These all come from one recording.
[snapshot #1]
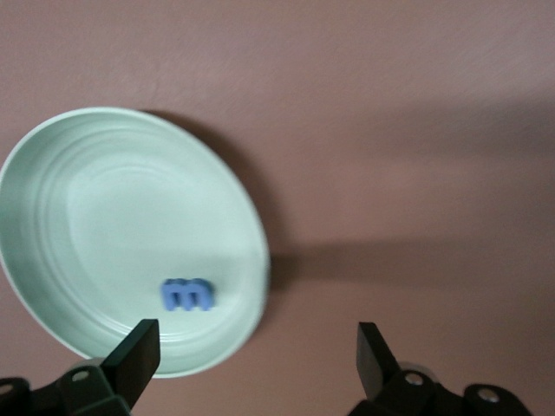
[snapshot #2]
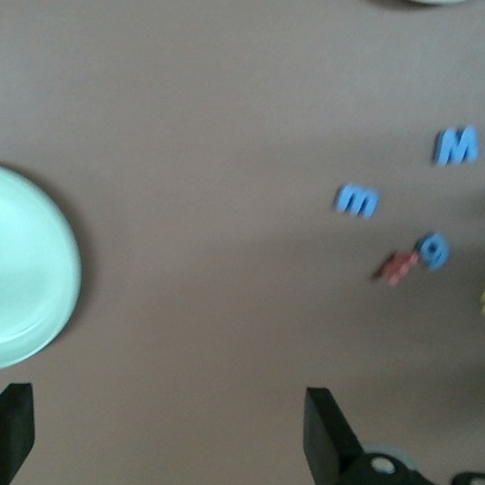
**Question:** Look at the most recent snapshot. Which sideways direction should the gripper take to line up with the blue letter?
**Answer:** right

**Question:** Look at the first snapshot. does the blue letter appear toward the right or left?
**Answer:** left

